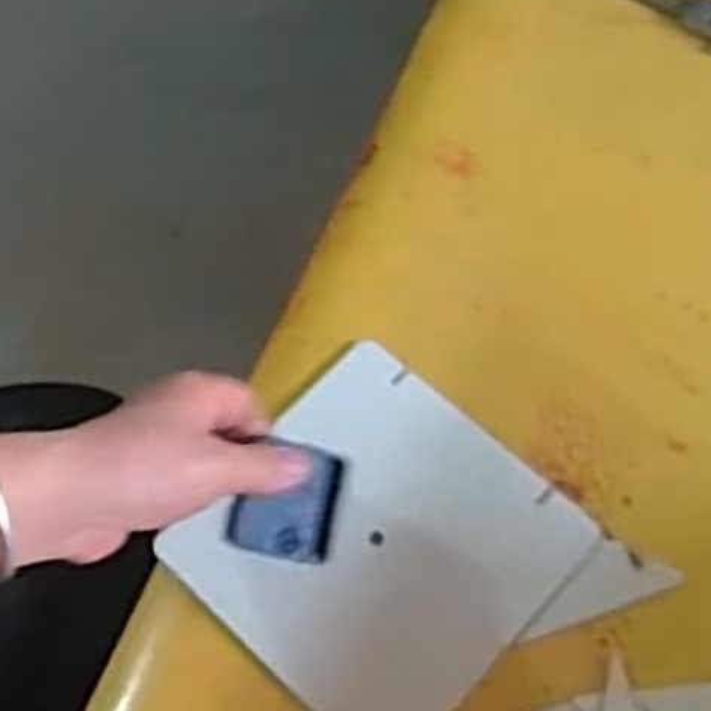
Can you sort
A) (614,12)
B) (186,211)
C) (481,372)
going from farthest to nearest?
(186,211), (614,12), (481,372)

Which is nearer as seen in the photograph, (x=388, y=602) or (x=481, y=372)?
(x=388, y=602)

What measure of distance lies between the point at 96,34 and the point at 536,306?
126.5cm

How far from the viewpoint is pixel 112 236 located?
1.69 m

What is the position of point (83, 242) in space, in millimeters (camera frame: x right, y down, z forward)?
(-390, -162, 1696)

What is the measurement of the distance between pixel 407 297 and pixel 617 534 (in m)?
0.20

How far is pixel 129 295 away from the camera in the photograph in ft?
5.37

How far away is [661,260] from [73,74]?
1262 millimetres

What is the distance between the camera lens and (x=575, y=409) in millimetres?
715

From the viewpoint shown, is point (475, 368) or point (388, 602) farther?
point (475, 368)

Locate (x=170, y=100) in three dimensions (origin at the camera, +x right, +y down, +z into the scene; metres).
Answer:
(-0.278, -0.382, 1.760)

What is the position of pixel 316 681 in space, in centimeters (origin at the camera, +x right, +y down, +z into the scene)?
(-2.1, 17.1, 64.9)

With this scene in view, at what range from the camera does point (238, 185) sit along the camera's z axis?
168.2 cm

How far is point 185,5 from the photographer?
183.9cm

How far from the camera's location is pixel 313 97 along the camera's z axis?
172.3 cm

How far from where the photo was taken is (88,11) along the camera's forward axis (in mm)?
1819

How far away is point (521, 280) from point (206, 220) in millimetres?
977

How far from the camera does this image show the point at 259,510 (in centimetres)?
57.7

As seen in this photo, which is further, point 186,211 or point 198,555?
point 186,211

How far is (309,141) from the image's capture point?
1.69 metres

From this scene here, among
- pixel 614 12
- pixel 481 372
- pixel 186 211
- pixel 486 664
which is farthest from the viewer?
pixel 186 211

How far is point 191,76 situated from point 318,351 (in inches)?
44.63

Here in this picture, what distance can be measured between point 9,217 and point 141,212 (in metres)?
0.20
